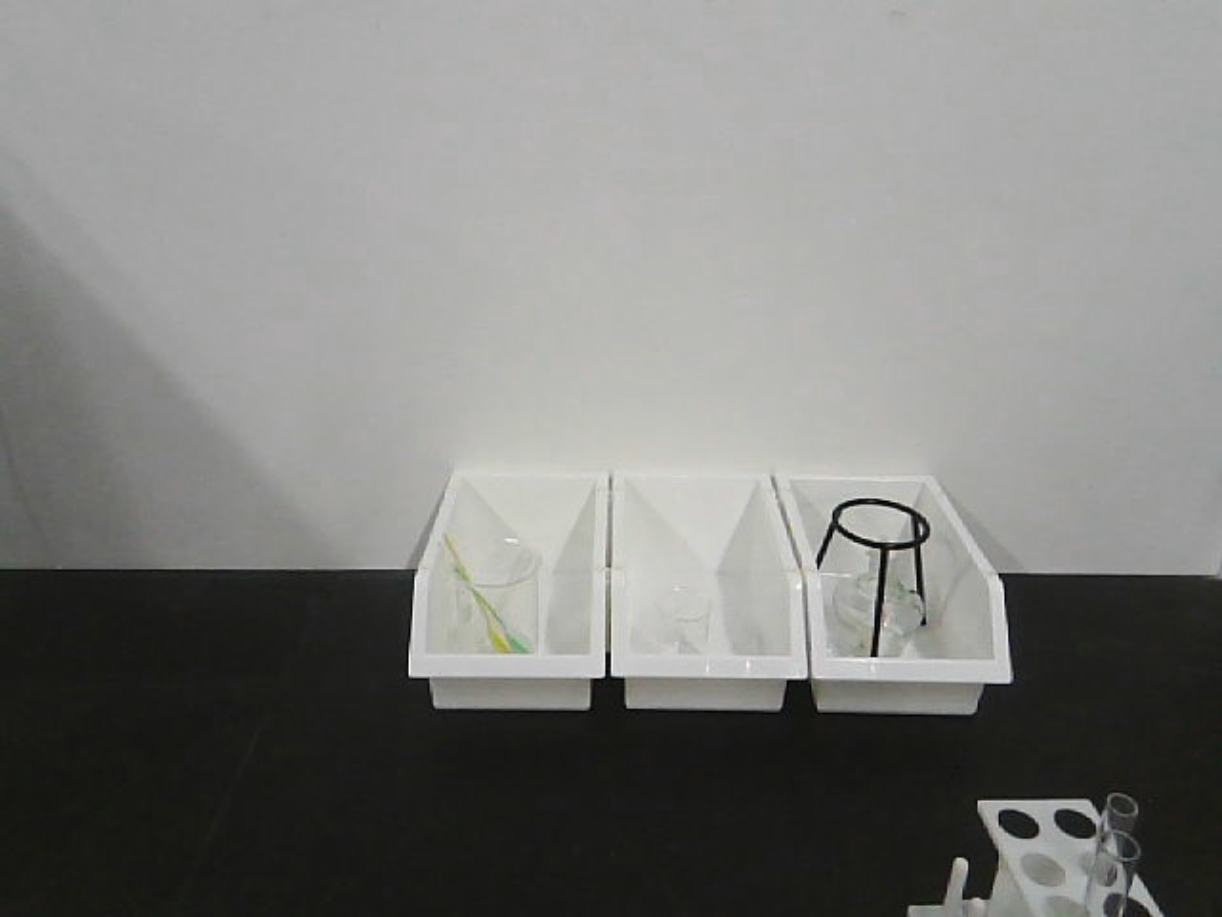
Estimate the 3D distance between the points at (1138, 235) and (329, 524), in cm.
80.0
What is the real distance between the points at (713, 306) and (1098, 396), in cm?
37.8
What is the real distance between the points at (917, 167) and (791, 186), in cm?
10.9
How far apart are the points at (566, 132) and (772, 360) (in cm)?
27.4
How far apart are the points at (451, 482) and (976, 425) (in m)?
0.51
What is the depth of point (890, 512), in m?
0.92
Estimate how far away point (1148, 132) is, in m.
0.79
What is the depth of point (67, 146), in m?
0.80
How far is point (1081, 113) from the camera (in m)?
0.79
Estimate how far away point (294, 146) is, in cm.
80.2
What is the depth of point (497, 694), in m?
0.77
